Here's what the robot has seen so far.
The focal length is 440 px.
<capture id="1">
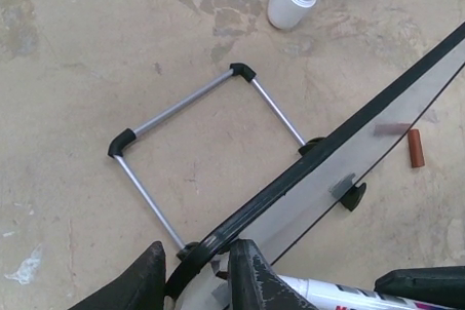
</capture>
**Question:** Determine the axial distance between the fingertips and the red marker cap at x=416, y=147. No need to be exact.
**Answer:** 243 millimeters

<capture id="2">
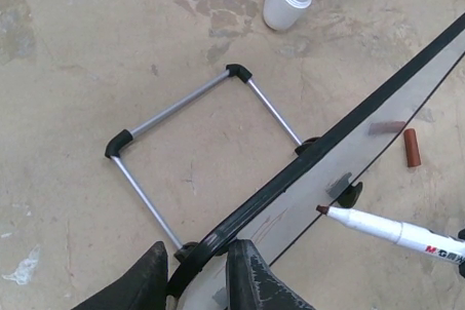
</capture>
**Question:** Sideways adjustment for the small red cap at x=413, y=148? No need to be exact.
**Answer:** right by 201 millimeters

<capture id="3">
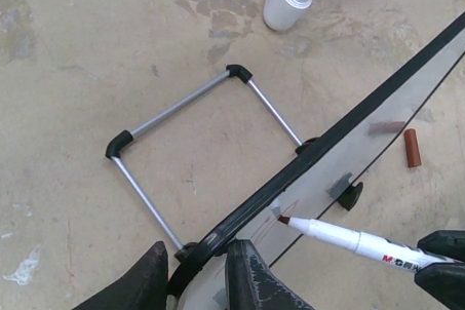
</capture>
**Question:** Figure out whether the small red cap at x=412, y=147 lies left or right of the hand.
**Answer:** right

